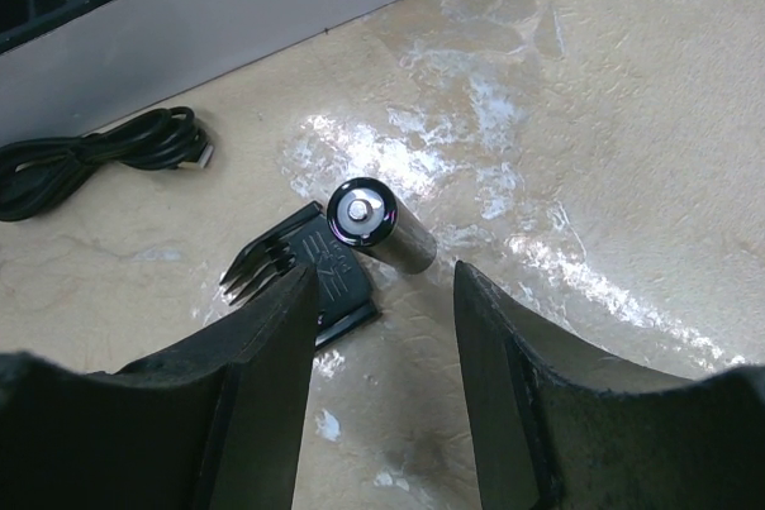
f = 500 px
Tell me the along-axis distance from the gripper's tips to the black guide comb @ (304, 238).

29 mm

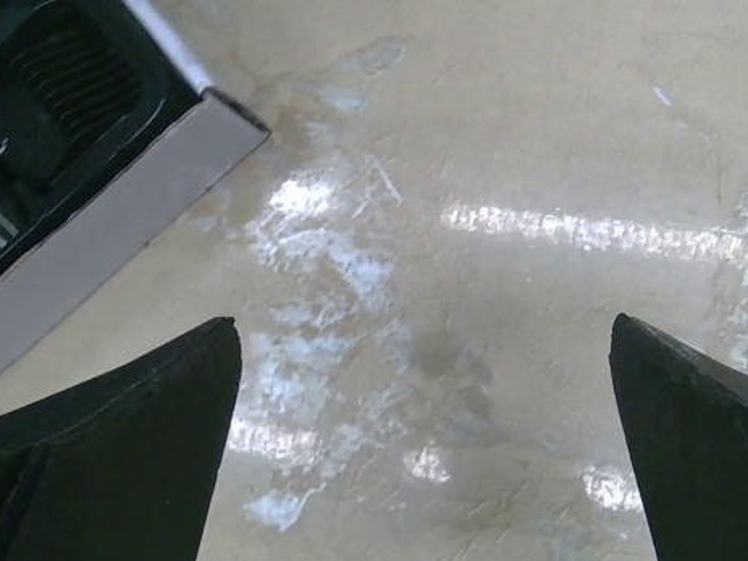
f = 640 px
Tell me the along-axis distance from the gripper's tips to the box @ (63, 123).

94 mm

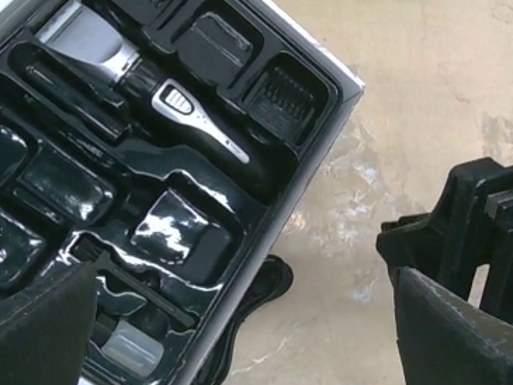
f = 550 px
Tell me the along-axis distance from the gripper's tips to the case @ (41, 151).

163 mm

